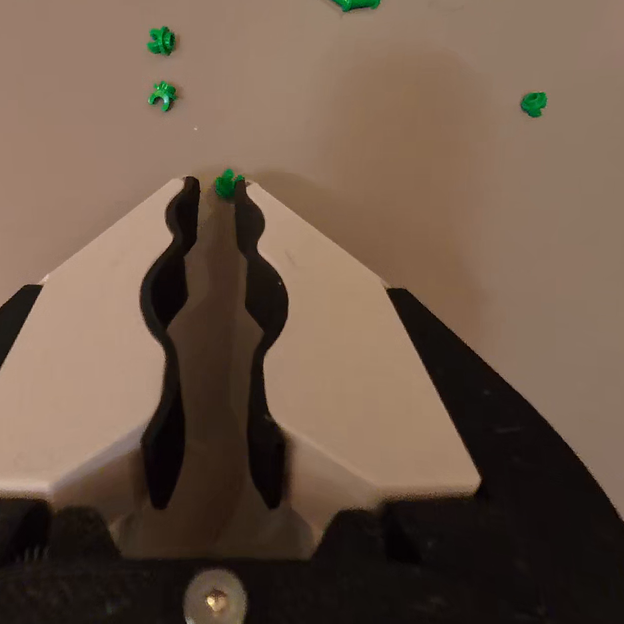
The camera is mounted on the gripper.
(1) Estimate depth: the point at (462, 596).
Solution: 0.059 m
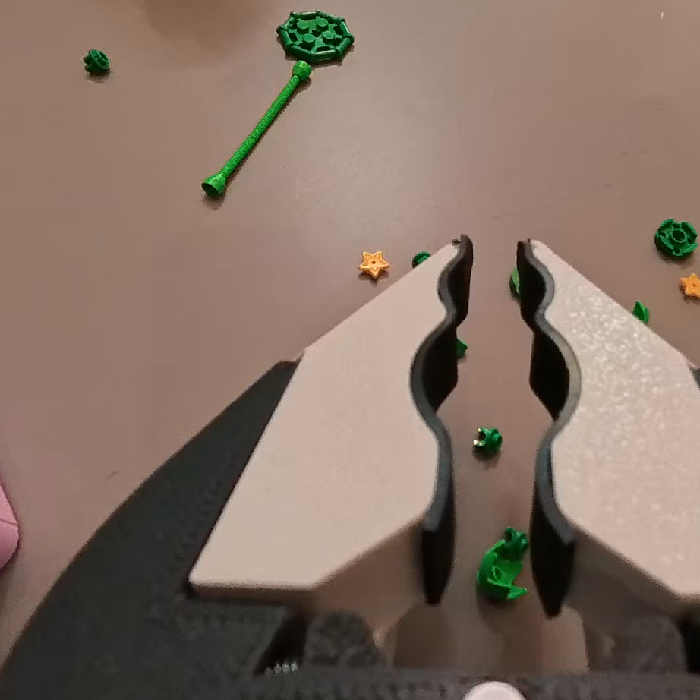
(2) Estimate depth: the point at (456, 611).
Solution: 0.165 m
